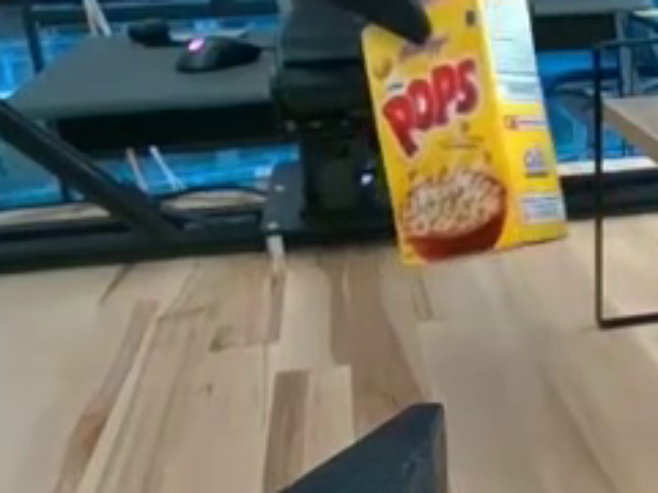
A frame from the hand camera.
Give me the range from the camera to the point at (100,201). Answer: ~76.5 cm
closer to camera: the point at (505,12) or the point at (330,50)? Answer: The point at (505,12)
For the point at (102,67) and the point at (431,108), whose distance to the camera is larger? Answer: The point at (102,67)
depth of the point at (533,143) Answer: ~40.3 cm
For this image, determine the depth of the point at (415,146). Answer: ~43.0 cm
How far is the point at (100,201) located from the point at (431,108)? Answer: ~40.9 cm
